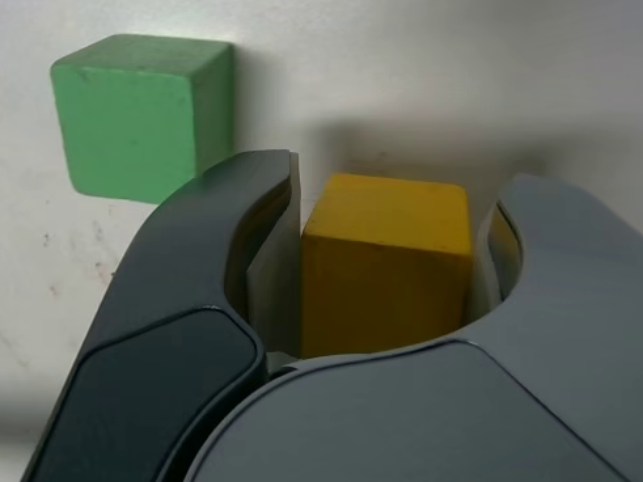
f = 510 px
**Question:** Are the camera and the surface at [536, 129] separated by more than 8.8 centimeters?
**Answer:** yep

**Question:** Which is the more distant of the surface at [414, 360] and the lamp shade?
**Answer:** lamp shade not found

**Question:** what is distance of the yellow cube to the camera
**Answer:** approx. 11.5 centimeters

